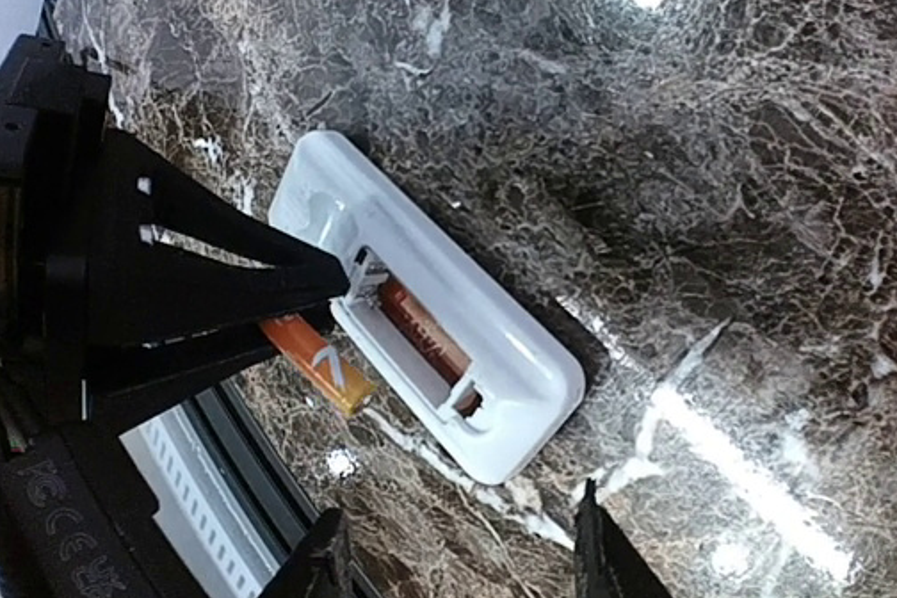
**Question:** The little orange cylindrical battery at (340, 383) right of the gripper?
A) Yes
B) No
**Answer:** B

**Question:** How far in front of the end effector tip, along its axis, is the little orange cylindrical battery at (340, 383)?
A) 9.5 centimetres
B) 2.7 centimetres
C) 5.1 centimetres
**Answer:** C

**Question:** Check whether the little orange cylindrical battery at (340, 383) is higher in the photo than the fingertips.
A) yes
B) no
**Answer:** A

